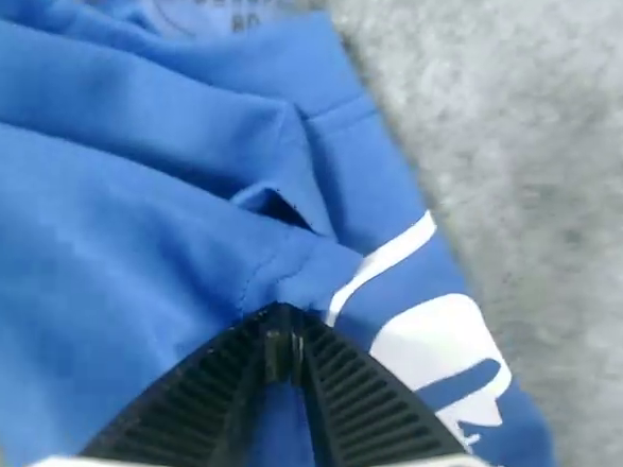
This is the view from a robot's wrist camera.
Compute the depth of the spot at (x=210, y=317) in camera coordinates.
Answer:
Approx. 12.0cm.
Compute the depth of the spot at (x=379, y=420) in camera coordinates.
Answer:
Approx. 8.8cm.
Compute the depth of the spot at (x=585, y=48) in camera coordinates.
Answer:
Approx. 12.9cm.
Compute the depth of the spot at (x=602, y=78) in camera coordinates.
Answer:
Approx. 13.0cm.
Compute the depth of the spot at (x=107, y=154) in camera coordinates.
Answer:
Approx. 11.3cm.
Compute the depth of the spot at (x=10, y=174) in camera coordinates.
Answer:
Approx. 11.3cm.
